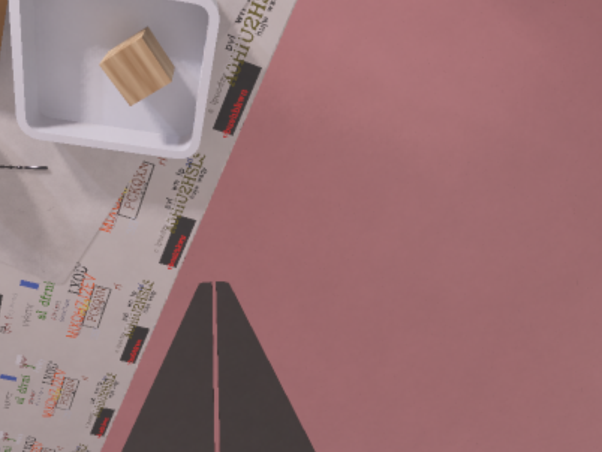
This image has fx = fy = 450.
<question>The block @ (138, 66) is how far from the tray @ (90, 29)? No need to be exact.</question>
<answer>~7cm</answer>
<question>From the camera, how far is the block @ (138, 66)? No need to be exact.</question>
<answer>~34cm</answer>
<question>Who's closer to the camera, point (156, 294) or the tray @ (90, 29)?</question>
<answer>The tray @ (90, 29)</answer>
